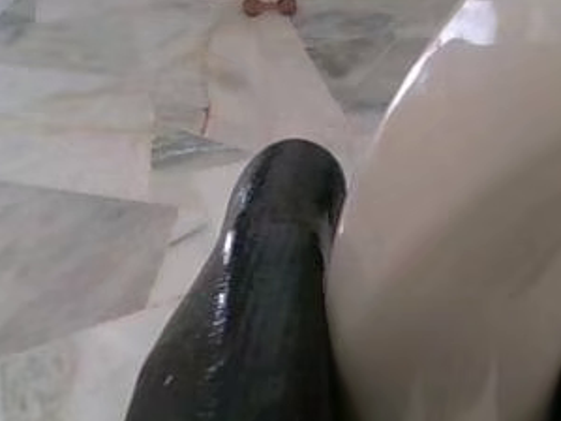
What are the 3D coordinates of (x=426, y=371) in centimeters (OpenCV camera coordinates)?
(1.2, 1.3, 6.1)

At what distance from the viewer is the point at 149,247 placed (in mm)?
1087

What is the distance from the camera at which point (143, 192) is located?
3.830ft

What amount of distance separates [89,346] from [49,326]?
6.4 cm

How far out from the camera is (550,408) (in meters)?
0.065

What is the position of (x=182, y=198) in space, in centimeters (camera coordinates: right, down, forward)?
(-14.4, -1.9, 115.6)

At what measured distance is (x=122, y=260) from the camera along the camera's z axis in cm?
106.8

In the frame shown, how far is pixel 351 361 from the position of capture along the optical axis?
0.210 ft

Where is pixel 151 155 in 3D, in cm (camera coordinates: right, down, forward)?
(-20.5, -9.0, 123.3)

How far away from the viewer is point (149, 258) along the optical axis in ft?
3.510

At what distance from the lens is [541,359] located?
0.061 m

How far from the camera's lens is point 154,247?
1087 mm

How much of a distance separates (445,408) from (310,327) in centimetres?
1.4

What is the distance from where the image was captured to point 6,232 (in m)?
1.114
